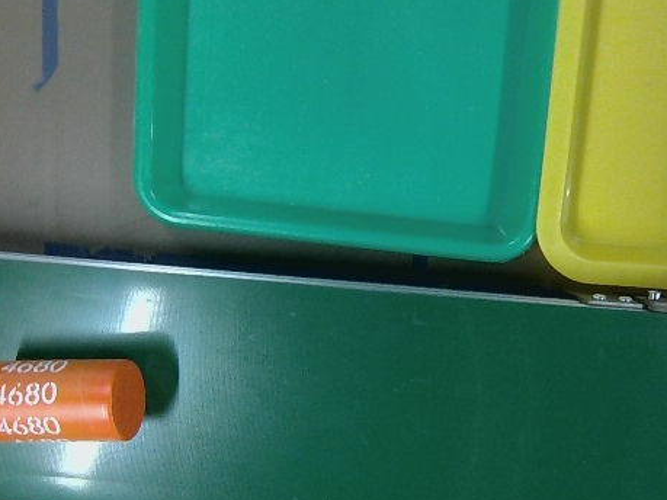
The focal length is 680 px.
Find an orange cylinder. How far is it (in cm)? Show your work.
Pixel: (39, 398)
Edge pixels: (54, 361), (55, 439)
Size in pixels = sqrt((55 - 54)^2 + (439 - 361)^2) = 78 px
True size: about 4.3 cm
Distance from the camera = focal length * true size / size in pixels = 680 * 4.3 / 78 = 37.5 cm
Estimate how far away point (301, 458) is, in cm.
40.0
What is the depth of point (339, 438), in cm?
39.7
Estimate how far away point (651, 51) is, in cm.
41.4
